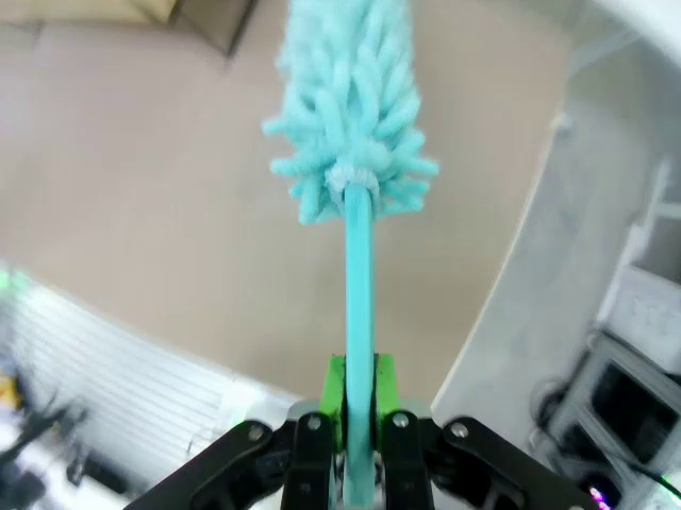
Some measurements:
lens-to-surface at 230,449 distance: 0.094 metres.
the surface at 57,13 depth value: 0.298 metres.
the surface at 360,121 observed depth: 0.138 metres.
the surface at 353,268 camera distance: 0.133 metres.
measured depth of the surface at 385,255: 0.446 metres.
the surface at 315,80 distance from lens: 0.145 metres.
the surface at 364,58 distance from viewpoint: 0.138 metres.
